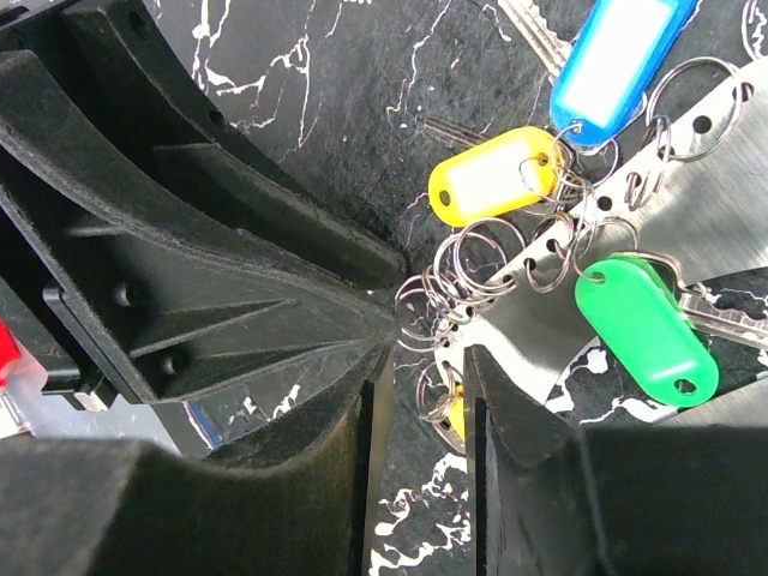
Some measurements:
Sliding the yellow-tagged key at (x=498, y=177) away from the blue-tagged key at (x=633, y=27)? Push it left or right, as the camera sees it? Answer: left
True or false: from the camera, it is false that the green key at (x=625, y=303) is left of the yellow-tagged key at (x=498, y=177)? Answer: true
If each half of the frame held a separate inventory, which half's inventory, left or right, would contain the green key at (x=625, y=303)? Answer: right
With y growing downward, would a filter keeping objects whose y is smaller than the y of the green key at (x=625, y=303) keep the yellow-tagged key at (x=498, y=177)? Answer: yes
